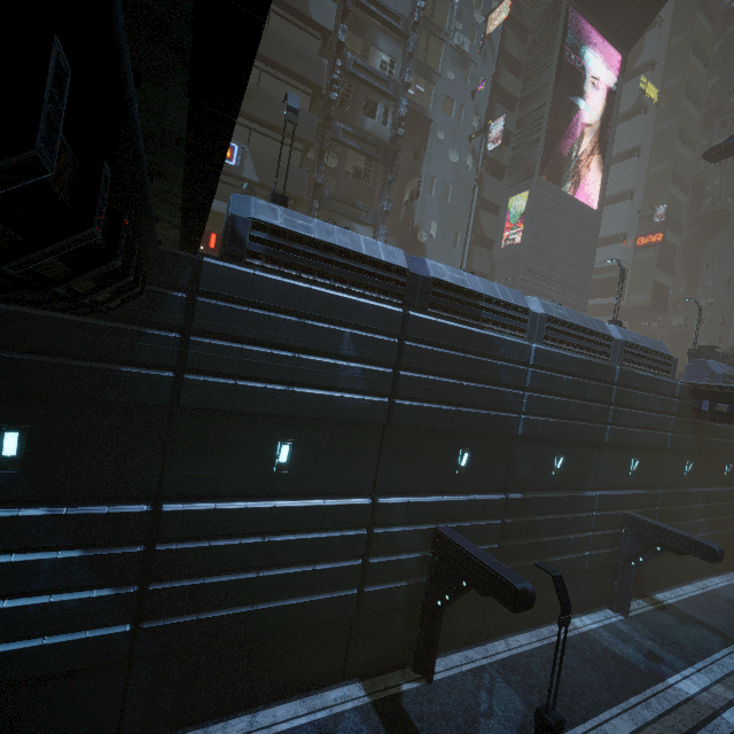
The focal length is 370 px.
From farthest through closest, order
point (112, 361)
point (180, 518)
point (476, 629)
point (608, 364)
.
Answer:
1. point (608, 364)
2. point (476, 629)
3. point (180, 518)
4. point (112, 361)

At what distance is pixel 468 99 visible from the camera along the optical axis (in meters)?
27.6

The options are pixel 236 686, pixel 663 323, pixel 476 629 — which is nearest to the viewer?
pixel 236 686

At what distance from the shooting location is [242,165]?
17859 mm

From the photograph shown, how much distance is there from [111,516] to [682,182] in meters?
71.4

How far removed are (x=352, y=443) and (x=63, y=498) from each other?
6.95 metres

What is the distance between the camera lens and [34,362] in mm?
7422

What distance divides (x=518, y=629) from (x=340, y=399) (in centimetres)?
1334

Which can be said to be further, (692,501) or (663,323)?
(663,323)

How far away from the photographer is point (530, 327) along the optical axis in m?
14.8

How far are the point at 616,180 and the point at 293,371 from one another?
6220cm

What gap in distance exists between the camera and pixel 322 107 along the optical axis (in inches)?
827

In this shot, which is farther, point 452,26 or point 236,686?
point 452,26

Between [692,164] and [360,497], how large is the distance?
228 ft

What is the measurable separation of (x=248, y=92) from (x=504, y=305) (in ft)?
52.2

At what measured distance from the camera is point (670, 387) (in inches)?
769

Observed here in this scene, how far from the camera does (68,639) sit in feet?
26.3

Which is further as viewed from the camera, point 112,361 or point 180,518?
point 180,518

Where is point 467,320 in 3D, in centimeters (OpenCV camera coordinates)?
(361, -167, 1321)

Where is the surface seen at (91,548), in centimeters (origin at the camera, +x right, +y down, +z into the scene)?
(-614, 405, 817)

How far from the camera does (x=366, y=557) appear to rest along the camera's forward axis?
1164 centimetres

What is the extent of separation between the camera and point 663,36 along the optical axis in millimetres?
50969

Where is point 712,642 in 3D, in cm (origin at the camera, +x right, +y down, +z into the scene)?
(1597, 1274, 1695)
